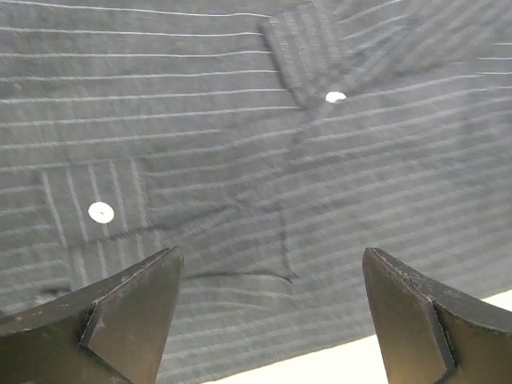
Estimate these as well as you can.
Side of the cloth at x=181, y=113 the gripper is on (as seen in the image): right
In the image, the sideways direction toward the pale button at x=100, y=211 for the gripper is left.
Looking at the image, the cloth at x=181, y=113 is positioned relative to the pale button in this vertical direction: up.
